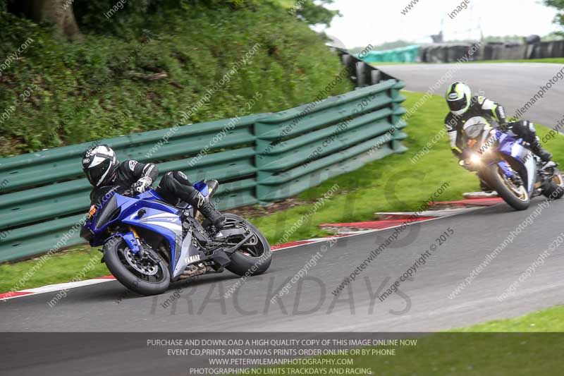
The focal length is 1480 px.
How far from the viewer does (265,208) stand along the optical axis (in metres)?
22.1

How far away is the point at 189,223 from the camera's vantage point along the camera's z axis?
14648 mm

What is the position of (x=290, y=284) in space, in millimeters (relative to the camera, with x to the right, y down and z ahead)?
(77, 922, 14148)

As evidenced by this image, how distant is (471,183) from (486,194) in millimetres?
1371

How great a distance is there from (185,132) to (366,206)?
2.83m

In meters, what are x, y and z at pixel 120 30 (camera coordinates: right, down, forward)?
(-3.17, -3.08, 29.06)

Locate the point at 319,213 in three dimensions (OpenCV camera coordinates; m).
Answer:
(0.53, 0.36, 21.23)

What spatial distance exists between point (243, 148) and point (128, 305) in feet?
28.1

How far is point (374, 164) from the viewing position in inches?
1036

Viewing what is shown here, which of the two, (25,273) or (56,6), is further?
(56,6)

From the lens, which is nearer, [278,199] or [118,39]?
[278,199]

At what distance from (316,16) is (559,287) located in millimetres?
37900

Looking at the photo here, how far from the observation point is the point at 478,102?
1991 centimetres

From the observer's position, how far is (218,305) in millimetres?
13094

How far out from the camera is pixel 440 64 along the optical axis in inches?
2366

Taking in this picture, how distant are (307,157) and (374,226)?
4.23 meters

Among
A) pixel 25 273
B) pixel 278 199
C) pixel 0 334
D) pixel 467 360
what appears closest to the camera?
pixel 467 360

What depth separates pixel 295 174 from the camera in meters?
22.8

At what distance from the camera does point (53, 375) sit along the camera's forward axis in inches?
390

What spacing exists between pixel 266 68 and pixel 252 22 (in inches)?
136

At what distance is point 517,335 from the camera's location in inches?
397

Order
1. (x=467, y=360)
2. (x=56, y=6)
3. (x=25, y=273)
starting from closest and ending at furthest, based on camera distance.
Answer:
(x=467, y=360) → (x=25, y=273) → (x=56, y=6)
